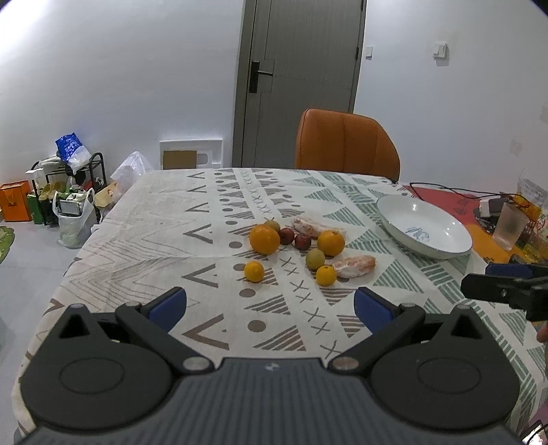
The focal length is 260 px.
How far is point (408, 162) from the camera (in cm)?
124.2
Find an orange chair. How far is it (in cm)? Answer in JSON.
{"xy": [346, 144], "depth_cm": 92.9}
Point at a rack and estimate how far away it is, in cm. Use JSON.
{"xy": [104, 166], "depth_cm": 157.0}
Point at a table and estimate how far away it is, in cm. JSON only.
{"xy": [164, 233], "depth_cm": 35.3}
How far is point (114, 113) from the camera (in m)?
1.409
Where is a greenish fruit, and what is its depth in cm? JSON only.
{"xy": [315, 258], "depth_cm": 31.9}
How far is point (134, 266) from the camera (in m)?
0.288
